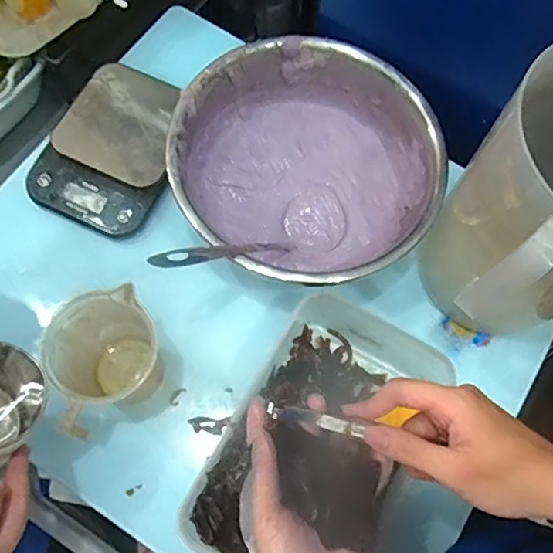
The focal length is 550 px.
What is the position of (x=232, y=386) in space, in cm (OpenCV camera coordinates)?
(-4.4, 11.2, 56.2)

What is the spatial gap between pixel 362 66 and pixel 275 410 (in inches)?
15.00

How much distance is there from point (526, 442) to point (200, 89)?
1.408ft

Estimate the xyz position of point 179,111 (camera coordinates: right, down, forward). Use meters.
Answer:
(-0.095, -0.161, 0.542)

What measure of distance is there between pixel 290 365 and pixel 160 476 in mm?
165

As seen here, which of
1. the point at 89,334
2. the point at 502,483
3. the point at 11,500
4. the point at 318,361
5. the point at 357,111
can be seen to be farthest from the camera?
the point at 357,111

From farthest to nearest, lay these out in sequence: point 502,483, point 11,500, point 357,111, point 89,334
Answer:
point 357,111 > point 89,334 > point 11,500 > point 502,483

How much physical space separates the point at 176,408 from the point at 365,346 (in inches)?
7.97

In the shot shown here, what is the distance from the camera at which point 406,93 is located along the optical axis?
1.877 feet

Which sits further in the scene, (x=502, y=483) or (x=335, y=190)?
(x=335, y=190)

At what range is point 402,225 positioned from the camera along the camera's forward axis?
1.940 feet

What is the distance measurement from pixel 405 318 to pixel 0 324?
0.430 m

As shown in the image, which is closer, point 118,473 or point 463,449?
point 463,449

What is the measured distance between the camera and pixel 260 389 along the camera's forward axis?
0.514m

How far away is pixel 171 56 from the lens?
2.272ft

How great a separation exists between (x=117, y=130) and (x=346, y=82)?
0.258m

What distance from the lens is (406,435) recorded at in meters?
0.365

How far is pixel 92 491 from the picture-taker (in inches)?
20.53

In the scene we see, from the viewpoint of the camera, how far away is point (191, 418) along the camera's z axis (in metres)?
0.550

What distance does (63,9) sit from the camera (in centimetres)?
63.3

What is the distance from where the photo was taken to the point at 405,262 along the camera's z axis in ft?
2.016

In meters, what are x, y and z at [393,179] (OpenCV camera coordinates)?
(0.128, -0.106, 0.605)

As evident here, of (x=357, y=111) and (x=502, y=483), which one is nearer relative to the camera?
(x=502, y=483)
